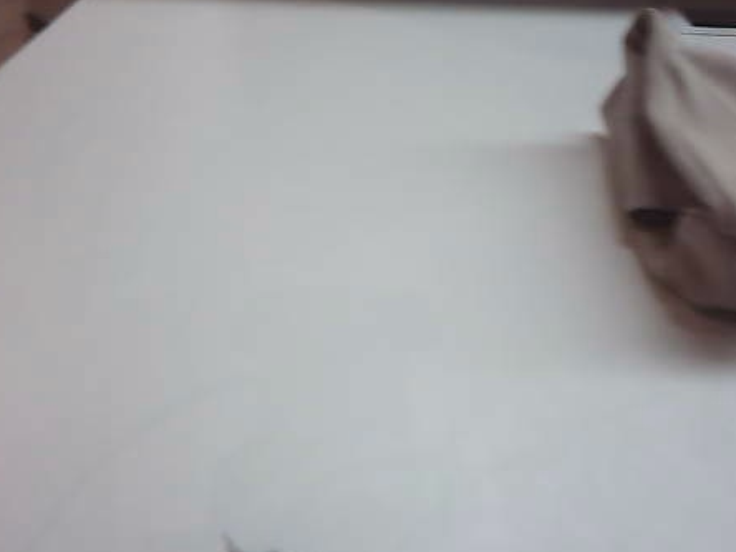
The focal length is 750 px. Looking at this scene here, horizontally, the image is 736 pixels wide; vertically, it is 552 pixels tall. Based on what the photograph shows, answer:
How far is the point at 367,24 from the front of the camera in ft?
2.05

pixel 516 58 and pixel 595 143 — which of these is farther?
pixel 516 58

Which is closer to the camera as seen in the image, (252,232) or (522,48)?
(252,232)

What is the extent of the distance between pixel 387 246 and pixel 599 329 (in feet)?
0.35

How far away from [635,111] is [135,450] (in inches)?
11.80

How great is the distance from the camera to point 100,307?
0.33m

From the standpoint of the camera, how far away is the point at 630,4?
0.67m

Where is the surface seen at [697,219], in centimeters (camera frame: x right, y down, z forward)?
(13.7, -2.3, 31.6)

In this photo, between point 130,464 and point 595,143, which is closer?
point 130,464

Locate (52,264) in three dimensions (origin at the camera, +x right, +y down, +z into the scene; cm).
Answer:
(-14.8, -0.5, 35.4)

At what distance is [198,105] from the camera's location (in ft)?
1.63

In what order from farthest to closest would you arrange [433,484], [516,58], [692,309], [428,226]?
[516,58], [428,226], [692,309], [433,484]

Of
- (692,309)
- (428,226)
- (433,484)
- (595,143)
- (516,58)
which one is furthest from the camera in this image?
(516,58)

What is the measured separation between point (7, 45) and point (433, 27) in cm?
220.2

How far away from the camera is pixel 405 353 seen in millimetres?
306

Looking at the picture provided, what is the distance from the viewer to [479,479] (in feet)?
0.84

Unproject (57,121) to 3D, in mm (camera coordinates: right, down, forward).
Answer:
(-196, -97, 476)

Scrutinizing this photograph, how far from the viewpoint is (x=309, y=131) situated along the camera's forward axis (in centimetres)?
46.7

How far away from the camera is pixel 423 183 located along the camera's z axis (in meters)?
0.42

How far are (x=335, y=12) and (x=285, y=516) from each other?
506mm

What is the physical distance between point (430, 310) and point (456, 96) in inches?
9.06

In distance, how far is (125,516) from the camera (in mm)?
244

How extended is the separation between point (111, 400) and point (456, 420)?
0.427 feet
